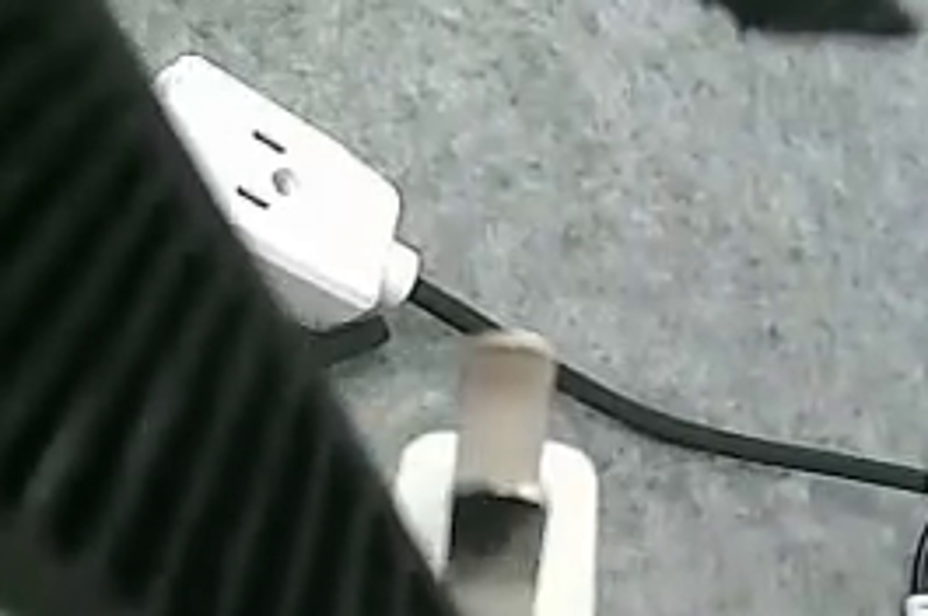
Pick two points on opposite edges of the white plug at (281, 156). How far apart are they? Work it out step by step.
Real size ≈ 4.7 cm
Edges: (228, 73), (378, 305)
Size in the image = √((378 - 228)² + (305 - 73)²) = 276 px
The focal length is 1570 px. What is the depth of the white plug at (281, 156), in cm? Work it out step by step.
Distance from the camera = focal length × real size / size in the image = 1570 × 4.7 / 276 = 26.7 cm
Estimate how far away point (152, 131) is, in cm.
6.6
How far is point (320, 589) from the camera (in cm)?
7.7
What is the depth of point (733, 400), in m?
0.35
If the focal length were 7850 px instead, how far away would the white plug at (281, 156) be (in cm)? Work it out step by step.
Distance from the camera = focal length × real size / size in the image = 7850 × 4.7 / 276 = 133.7 cm
